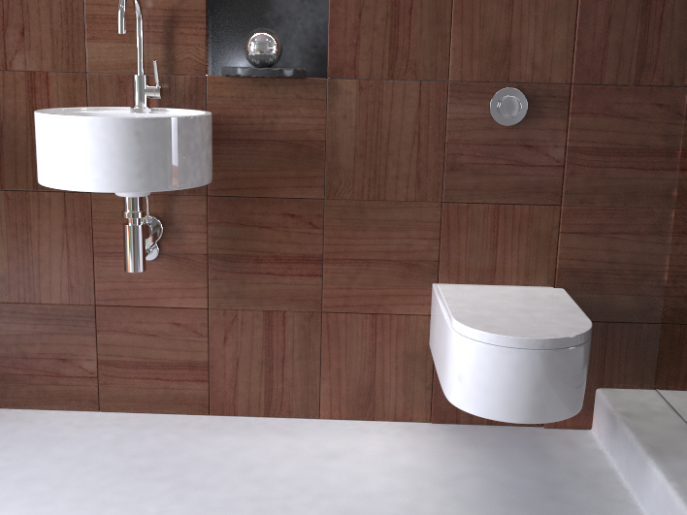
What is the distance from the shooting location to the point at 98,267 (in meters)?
2.36

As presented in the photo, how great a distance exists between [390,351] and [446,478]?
1.36ft

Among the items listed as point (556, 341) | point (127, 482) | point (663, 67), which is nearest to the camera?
point (556, 341)

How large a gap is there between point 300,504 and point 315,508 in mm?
39

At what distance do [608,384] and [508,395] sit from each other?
0.67 m

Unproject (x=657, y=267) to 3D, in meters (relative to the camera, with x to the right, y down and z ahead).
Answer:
(0.84, 0.03, 2.33)

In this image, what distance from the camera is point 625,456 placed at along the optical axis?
7.03ft

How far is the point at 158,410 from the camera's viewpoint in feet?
8.05

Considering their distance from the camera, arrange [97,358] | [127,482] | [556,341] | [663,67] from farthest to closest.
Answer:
[97,358], [663,67], [127,482], [556,341]

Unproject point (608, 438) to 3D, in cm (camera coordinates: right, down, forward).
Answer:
(70, 48, 228)

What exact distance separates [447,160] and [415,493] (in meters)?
0.86

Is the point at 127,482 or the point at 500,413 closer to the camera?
the point at 500,413

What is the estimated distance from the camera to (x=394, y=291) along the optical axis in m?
2.37

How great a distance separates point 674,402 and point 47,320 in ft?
5.61

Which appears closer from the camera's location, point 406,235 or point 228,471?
point 228,471

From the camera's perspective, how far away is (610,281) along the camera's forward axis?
2341 millimetres

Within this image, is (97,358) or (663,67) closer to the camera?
(663,67)

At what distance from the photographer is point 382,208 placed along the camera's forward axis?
7.60 ft

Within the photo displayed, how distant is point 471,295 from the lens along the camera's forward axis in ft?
7.04

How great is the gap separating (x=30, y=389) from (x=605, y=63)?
1.81 meters

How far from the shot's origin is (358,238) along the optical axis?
2.34m

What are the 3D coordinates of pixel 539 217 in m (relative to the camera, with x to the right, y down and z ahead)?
(0.52, -0.11, 2.31)

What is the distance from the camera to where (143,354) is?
7.93 feet
